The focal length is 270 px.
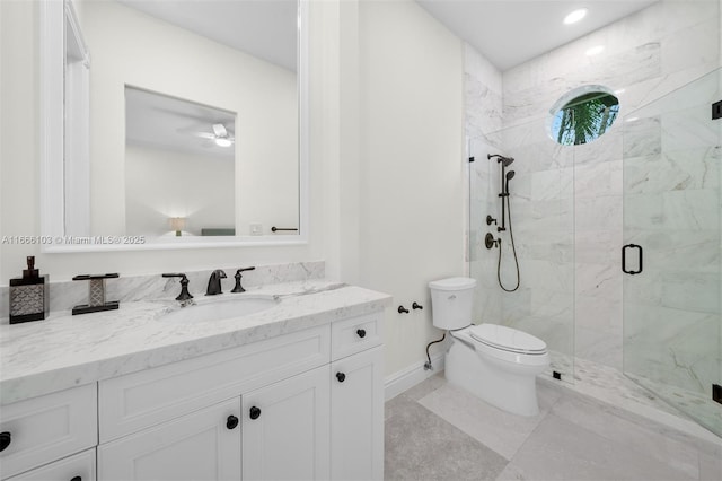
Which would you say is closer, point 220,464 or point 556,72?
point 220,464

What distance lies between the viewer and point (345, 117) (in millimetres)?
1539

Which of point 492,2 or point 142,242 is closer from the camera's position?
point 142,242

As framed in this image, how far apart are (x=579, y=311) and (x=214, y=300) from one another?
9.22 ft

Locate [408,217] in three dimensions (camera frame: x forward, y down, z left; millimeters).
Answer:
(1989, -168, -347)

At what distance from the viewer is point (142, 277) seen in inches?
43.1

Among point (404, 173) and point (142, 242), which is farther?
point (404, 173)

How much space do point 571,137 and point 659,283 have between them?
1445 millimetres

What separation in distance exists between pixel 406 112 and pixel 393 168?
1.45ft

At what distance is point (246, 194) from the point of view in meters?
1.40

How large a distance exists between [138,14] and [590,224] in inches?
126

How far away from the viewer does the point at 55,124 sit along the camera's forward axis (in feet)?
3.20

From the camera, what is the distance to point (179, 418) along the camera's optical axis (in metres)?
0.70

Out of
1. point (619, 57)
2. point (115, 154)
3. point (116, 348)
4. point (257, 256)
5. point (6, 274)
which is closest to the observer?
point (116, 348)

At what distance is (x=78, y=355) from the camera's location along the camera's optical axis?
62cm

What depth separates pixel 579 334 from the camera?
7.77 ft

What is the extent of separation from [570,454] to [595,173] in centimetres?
209

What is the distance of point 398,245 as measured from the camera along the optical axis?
193 cm

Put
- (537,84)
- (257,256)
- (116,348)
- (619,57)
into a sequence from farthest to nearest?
(537,84) > (619,57) > (257,256) > (116,348)

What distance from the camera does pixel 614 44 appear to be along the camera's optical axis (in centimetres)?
221

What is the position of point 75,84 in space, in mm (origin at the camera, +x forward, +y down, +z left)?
(1017, -579, 1059)

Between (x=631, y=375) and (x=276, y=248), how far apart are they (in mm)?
2707

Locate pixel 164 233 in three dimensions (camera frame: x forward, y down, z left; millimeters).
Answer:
(1187, -32, 851)
